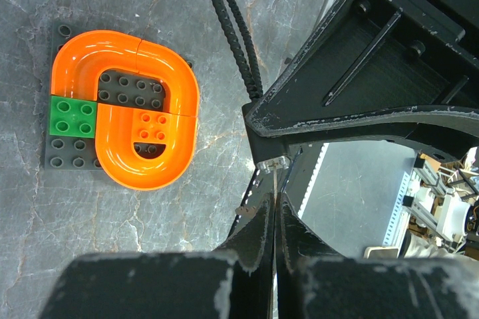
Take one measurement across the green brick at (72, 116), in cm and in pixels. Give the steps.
True span ≈ 3.1 cm
Edge pixels: (70, 136), (74, 99)
Span in the image = √((74 - 70)² + (136 - 99)²) = 37 px
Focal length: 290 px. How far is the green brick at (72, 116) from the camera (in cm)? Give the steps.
Depth = focal length · true span / span in the image = 290 · 3.1 / 37 = 24.3 cm
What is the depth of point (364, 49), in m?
0.123
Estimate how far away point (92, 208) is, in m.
0.281
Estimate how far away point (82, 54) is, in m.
0.238
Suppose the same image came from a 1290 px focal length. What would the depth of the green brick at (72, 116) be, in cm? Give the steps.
Depth = focal length · true span / span in the image = 1290 · 3.1 / 37 = 108.1 cm
